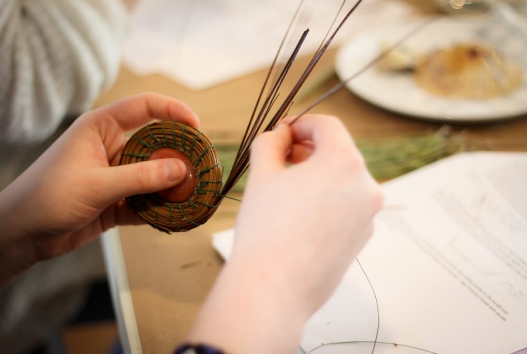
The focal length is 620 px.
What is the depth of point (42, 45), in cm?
50.2
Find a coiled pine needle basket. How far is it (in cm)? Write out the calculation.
Position in the image: (195, 166)
Endpoints: (163, 121), (189, 229)
Apparent size = sqrt((189 - 163)**2 + (229 - 121)**2) = 111 px
True size ~ 6.7 cm
Distance from the camera = focal length * true size / apparent size = 620 * 6.7 / 111 = 37.4 cm
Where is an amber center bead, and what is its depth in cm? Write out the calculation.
Position in the image: (183, 186)
Endpoints: (167, 147), (185, 200)
Apparent size = sqrt((185 - 167)**2 + (200 - 147)**2) = 56 px
True size ~ 3.4 cm
Distance from the camera = focal length * true size / apparent size = 620 * 3.4 / 56 = 37.6 cm
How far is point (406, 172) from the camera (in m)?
0.492
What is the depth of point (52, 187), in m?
0.370
